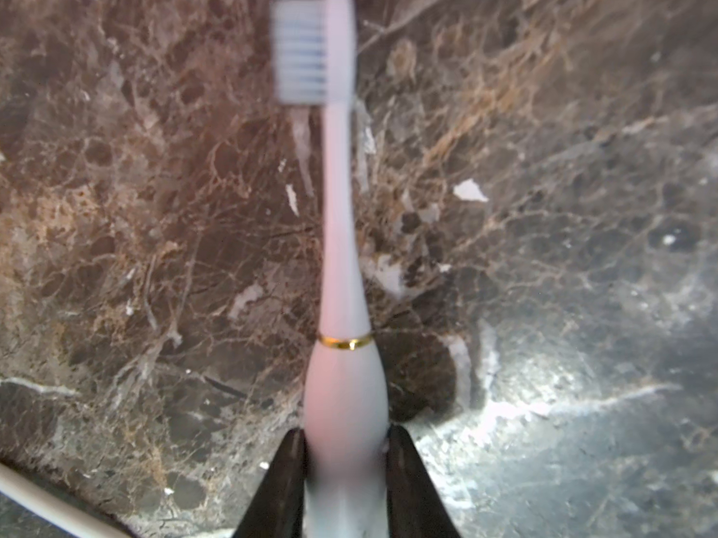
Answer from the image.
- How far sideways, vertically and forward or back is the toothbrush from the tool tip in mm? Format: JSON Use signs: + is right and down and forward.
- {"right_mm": -9, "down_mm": -101, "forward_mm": 39}
